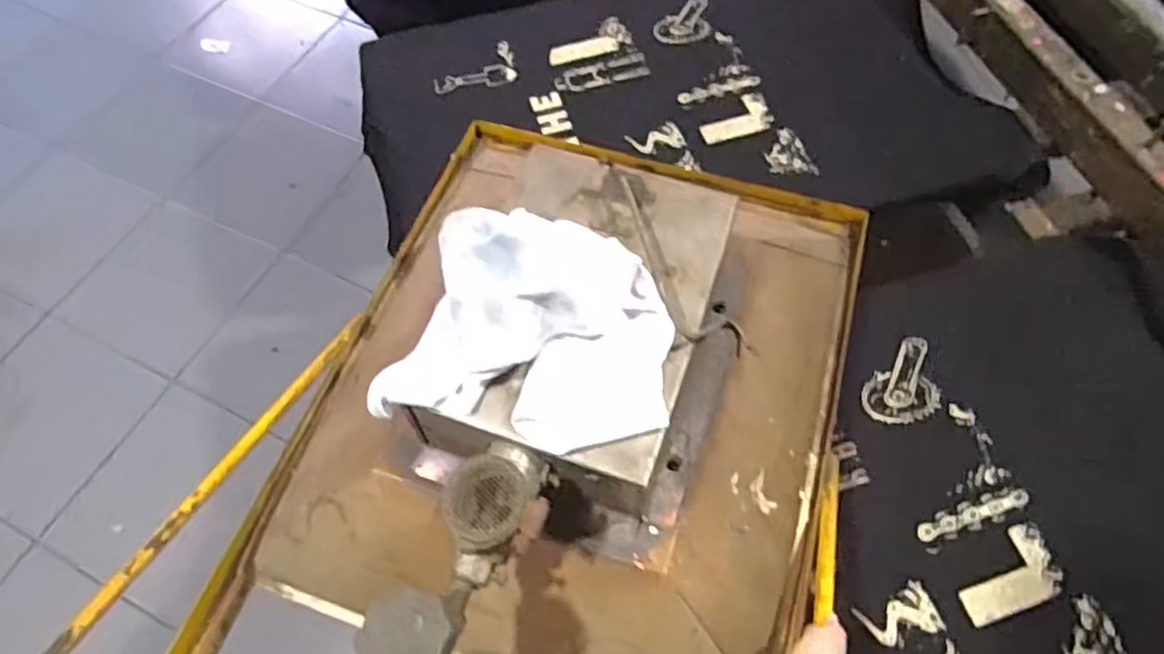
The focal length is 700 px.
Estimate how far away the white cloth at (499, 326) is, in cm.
38.0
